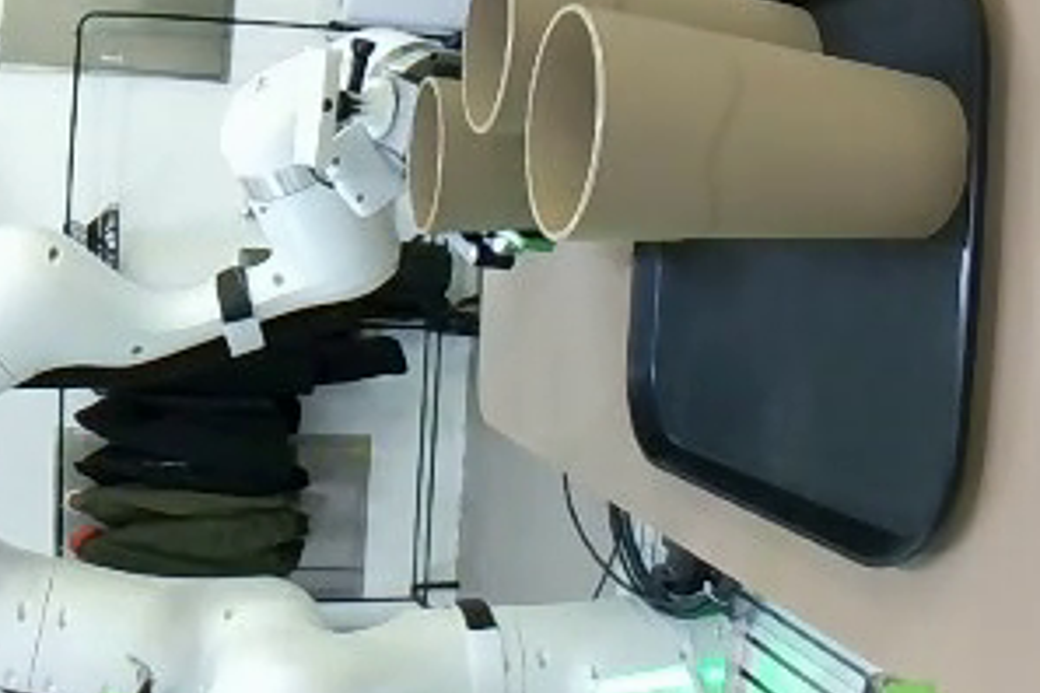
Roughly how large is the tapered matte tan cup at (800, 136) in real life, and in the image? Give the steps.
Physical span: about 17.0 cm
Edge pixels: (531, 120), (964, 147)
Apparent span = sqrt((964 - 531)^2 + (147 - 120)^2) = 434 px
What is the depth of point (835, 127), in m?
0.443
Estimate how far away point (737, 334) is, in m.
0.665
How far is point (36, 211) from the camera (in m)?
4.039
